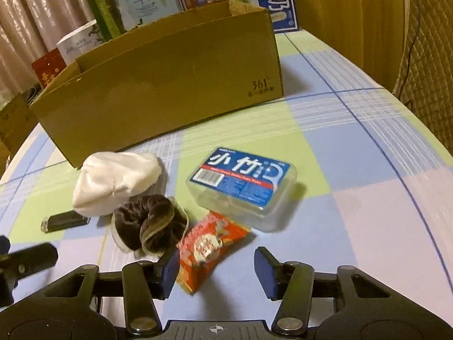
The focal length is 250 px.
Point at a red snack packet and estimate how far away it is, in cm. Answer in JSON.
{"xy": [204, 245], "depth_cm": 18.5}
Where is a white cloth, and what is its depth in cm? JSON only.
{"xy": [110, 177], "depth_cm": 23.5}
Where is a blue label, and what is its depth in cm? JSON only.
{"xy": [249, 177], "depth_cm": 19.9}
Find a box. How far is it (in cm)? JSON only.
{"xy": [187, 67], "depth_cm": 27.3}
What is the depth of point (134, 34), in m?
0.393
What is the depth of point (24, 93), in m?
1.174
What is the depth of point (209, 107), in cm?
32.0
